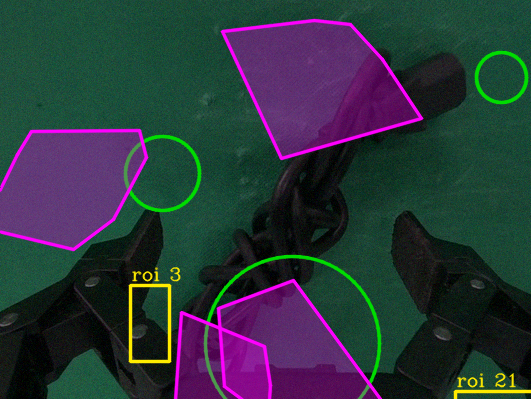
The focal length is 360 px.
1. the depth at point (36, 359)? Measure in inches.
3.5 in.
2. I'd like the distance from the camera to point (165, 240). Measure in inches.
6.7 in.
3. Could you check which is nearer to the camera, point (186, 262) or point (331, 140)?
Point (331, 140).
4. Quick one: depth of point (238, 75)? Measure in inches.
5.7 in.
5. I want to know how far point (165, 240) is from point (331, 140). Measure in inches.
3.7 in.
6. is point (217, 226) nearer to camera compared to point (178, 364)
No.
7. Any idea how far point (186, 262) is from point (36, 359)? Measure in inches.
3.4 in.
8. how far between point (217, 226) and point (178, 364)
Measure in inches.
3.6 in.
